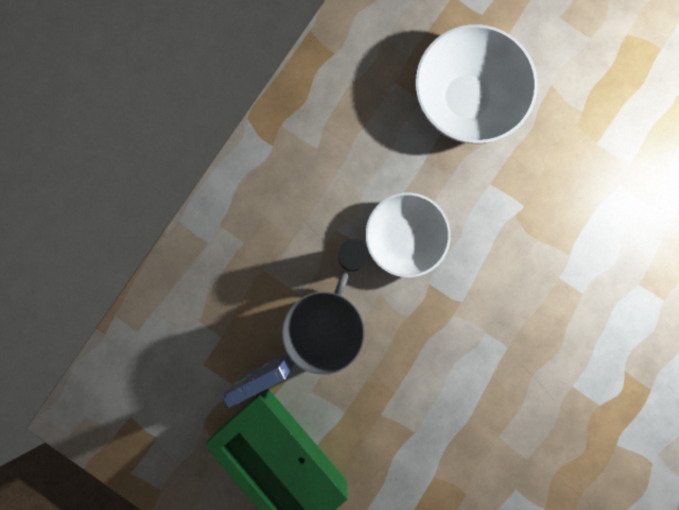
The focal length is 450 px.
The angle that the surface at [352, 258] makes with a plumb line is 90°.
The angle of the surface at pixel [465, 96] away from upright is 90°.
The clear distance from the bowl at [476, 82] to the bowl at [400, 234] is 8 centimeters.
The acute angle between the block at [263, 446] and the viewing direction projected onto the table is 42°.
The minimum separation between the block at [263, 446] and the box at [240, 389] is 1 centimeter.
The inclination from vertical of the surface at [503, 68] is 55°.
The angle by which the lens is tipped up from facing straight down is 4°.
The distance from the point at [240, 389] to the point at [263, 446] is 11 centimeters.
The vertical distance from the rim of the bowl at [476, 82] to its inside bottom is 4 centimeters.
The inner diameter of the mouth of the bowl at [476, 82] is 15 centimeters.
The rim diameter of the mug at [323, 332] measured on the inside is 9 centimeters.
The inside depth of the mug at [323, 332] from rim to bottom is 7 centimeters.
